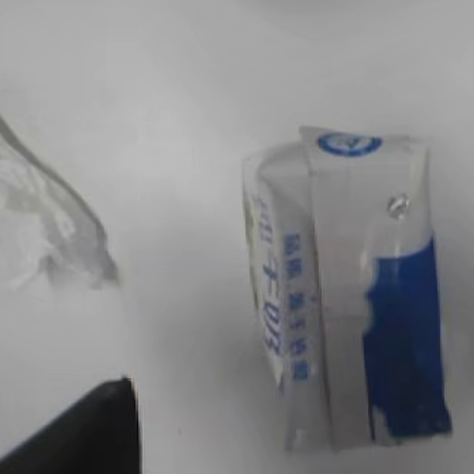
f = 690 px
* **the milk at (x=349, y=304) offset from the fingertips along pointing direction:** 0.035 m
